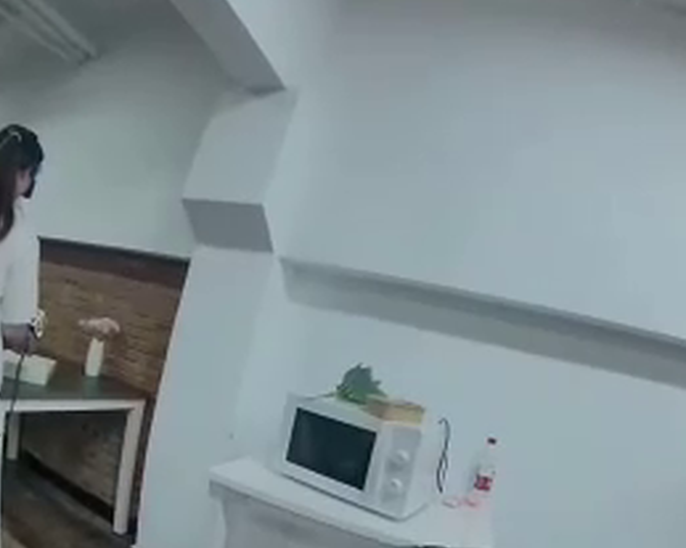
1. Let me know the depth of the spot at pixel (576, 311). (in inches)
46.6 in
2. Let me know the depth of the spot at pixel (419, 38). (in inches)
68.3 in
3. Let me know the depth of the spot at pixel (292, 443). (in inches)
42.6 in
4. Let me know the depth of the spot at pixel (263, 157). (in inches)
61.3 in
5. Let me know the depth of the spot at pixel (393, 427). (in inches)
36.8 in
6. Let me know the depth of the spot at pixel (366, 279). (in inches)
63.9 in
